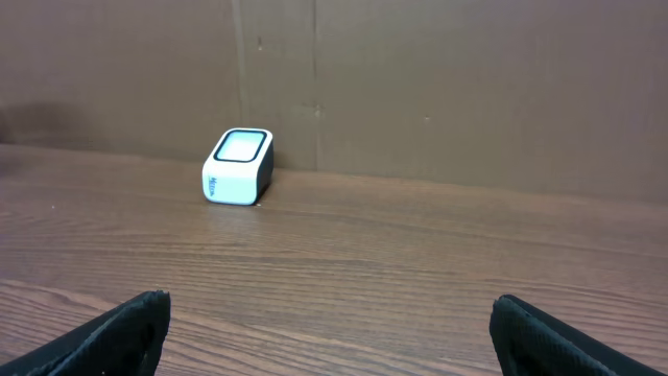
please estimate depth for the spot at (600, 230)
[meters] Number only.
0.475
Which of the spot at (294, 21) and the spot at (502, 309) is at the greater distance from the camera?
spot at (294, 21)
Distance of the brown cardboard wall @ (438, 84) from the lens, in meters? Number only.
0.548
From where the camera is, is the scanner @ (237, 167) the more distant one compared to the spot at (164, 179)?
no
